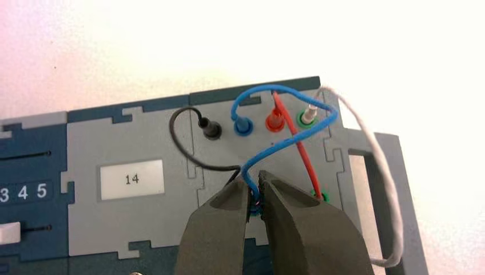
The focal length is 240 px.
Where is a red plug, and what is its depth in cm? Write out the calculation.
Location: (275, 120)
Edge pixels: (269, 115), (282, 128)
Size in the image = √((282 - 269)² + (128 - 115)²) = 18 px
Real size ≈ 1.4 cm
Depth = focal length · real size / size in the image = 240 · 1.4 / 18 = 18.7 cm
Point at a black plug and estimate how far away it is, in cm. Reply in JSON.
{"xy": [209, 126], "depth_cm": 15.9}
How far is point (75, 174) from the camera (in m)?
0.18
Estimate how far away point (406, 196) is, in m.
0.17
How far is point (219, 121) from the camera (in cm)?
18.2
